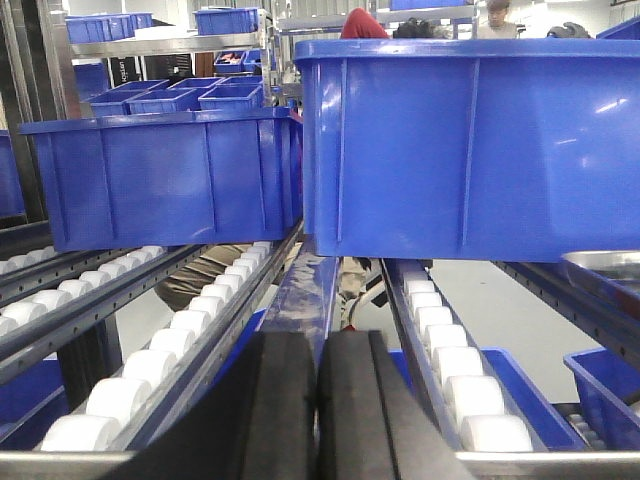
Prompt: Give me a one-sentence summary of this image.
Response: A low view along a metal rack with rows of white rollers holding plastic containers, with dark gripper fingers at the bottom of the frame.

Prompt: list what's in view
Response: blue bins, white rollers, metal rails, dark gripper fingers

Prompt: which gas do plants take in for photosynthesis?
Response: carbon dioxide

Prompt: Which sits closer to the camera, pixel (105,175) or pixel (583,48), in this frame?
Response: pixel (583,48)

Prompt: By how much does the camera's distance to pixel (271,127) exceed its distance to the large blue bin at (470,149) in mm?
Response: ~192 millimetres

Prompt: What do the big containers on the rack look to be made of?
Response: They look like hard plastic.

